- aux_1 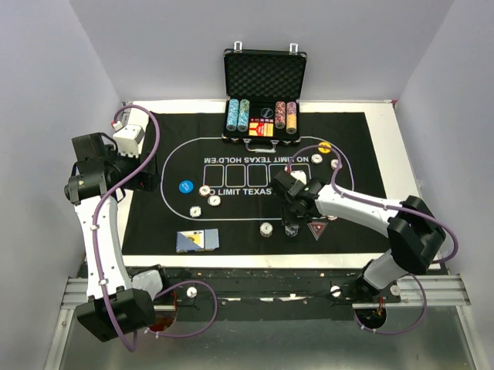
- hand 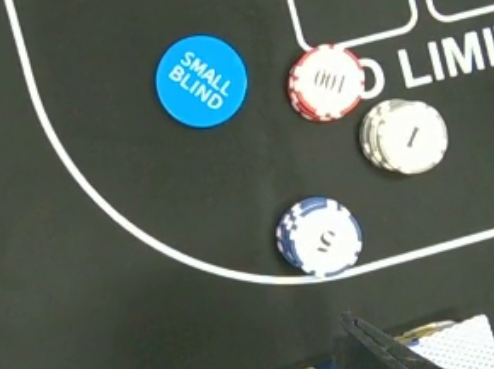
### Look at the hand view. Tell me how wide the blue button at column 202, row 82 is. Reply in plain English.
For the blue button at column 202, row 82, the width is 51 millimetres.

